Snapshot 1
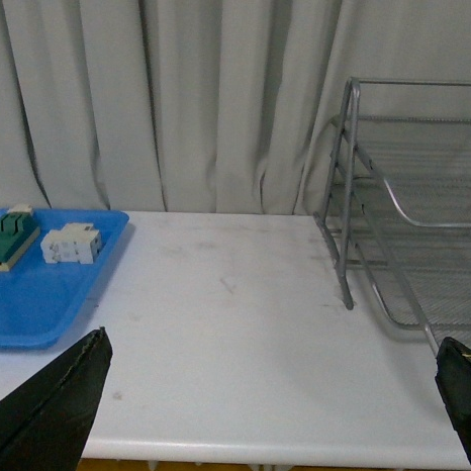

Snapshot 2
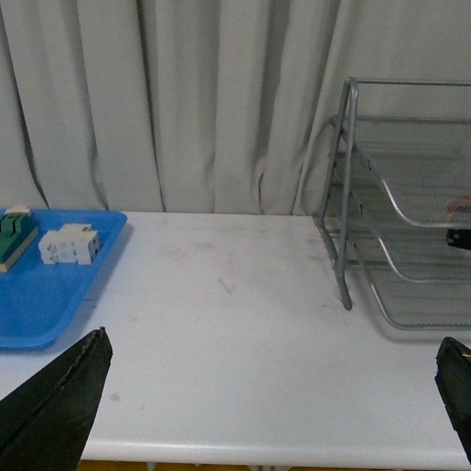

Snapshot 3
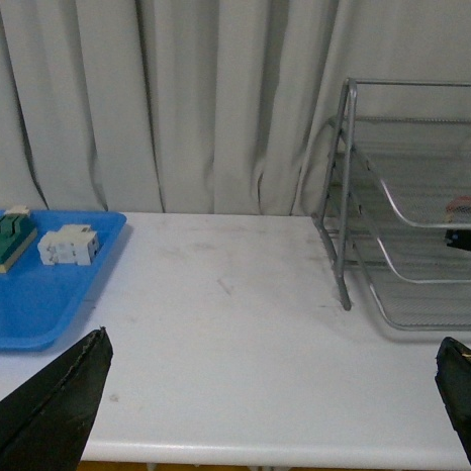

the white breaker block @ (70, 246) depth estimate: 59.0 cm.
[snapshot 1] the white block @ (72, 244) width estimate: 8.5 cm.
